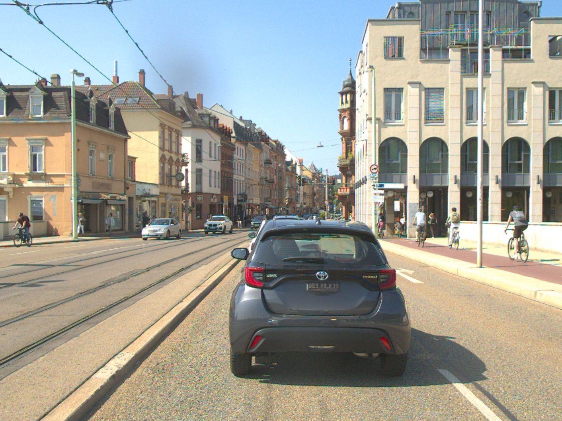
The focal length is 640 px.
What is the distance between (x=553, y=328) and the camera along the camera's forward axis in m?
9.18

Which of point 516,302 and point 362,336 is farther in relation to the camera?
point 516,302

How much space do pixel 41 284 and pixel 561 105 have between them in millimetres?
40432

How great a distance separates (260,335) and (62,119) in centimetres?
4502

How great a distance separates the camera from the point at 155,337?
7726mm

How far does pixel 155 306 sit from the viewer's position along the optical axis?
33.8ft

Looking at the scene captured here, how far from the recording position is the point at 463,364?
22.4 feet

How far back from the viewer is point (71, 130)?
156ft

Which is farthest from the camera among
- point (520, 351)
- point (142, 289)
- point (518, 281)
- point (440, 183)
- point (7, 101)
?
point (7, 101)

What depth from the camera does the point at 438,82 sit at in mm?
44684

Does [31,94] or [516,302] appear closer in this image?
[516,302]

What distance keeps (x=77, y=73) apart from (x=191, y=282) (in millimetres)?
32949

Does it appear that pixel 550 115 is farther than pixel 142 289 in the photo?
Yes

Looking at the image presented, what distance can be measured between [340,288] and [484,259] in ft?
53.5

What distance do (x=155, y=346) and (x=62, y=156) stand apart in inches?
1689

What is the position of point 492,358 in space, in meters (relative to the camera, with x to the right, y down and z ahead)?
(2.38, 1.59, 7.15)

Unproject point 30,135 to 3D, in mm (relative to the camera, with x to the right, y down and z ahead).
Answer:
(-18409, -5252, 47780)

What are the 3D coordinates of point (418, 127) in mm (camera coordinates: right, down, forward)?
(9653, -5508, 44711)

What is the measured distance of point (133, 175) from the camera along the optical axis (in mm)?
60490

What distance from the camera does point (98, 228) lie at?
171 ft

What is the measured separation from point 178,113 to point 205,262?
55.7 metres

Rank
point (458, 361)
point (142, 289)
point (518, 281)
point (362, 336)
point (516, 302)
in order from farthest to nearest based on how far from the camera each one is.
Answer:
point (518, 281) → point (142, 289) → point (516, 302) → point (458, 361) → point (362, 336)

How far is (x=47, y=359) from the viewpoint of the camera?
21.4 ft
